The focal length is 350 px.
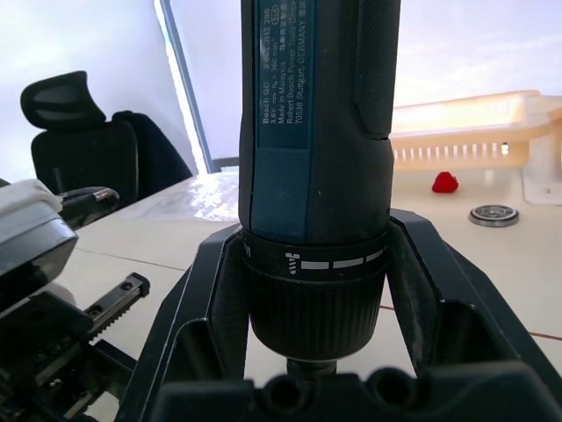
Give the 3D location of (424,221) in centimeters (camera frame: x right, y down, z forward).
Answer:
(3.4, 0.3, 8.1)

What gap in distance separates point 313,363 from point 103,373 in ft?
0.350

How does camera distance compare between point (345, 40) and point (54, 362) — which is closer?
point (345, 40)

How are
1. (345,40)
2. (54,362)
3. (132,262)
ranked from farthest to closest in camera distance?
(132,262) → (54,362) → (345,40)

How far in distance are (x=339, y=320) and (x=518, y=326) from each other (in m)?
0.036

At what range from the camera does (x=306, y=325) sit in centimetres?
8.1

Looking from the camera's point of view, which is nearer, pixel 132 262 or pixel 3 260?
pixel 3 260

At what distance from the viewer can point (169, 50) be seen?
1016mm

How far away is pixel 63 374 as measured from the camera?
0.439 ft

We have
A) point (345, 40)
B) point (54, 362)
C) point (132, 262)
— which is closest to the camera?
point (345, 40)

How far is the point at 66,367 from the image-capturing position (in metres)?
0.133

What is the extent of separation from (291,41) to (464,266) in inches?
2.17

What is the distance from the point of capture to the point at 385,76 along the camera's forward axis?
7.0 centimetres

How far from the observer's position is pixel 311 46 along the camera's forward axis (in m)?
0.065

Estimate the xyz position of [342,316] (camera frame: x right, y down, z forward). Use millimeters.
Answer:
(15, 26, 81)

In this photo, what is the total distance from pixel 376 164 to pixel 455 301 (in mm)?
31

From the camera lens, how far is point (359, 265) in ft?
0.253

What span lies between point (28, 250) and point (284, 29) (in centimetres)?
8.8

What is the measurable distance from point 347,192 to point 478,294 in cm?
3.1

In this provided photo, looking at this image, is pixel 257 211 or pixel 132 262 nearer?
pixel 257 211

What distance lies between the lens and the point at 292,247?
7.5 centimetres

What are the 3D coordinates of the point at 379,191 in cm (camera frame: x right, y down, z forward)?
(2.2, -0.4, 7.6)

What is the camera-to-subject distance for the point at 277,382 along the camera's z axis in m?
0.055
